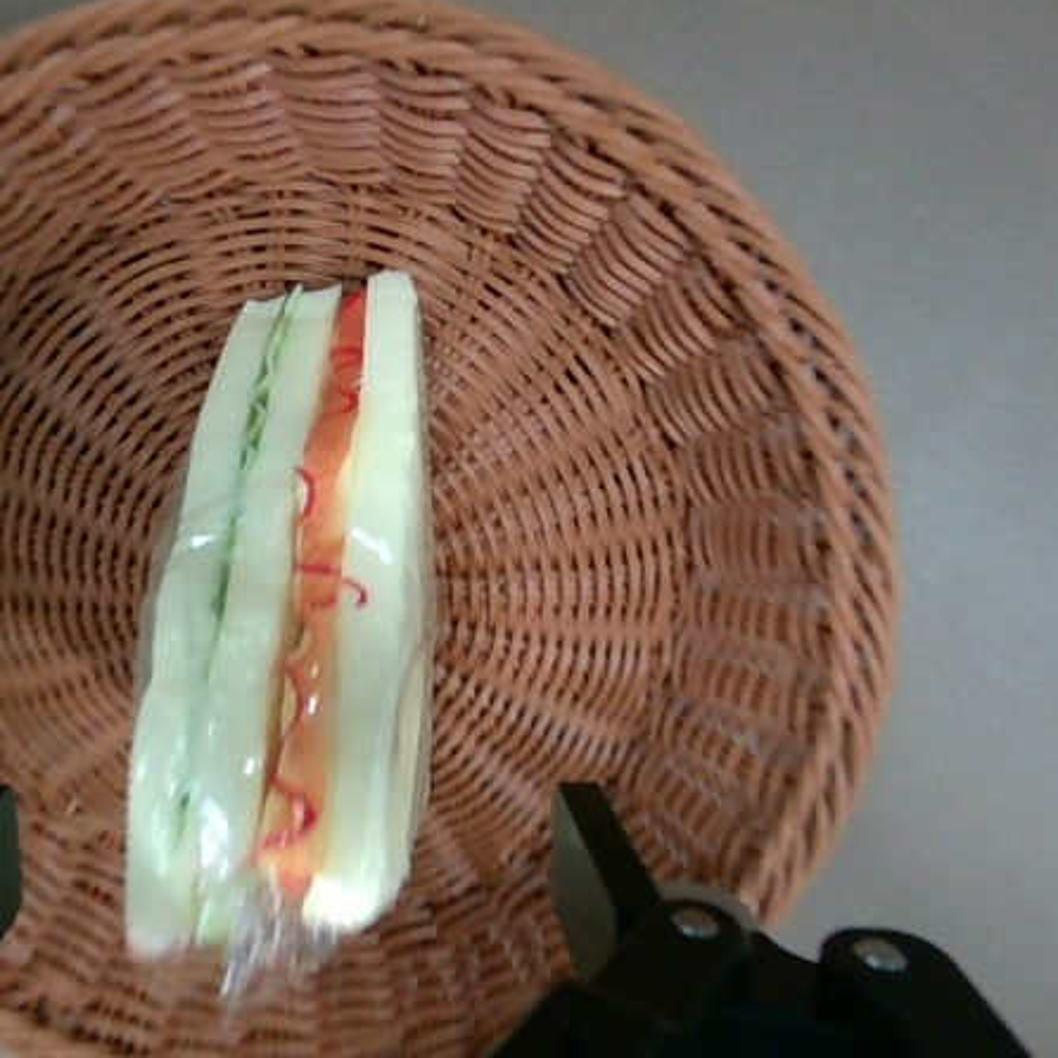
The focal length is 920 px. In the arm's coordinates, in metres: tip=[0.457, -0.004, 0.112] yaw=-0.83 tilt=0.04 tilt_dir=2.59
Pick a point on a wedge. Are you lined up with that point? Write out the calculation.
Wedge: at (283, 632)
Going straight down, the gripper lands at: (339, 781)
Error right in the image ~ -0.012 m
Error up in the image ~ 0.024 m
Image right, in the arm's axes = (cos(yaw), sin(yaw)) = (cos(-0.83), sin(-0.83)) = (0.675, -0.738)
Image up, in the arm's axes = (-sin(yaw), cos(yaw)) = (0.738, 0.675)
Move = error right * image right + error up * image up = -0.012 * (0.675, -0.738) + 0.024 * (0.738, 0.675) = (0.010, 0.025) m
Goal = tip + move = (0.457, -0.004) + (0.010, 0.025) = (0.467, 0.021) m
Length of the move = sqrt(0.010**2 + 0.025**2) = 0.027 m
Lined up (within 0.02 m)? 0.027 >= 0.02, so no
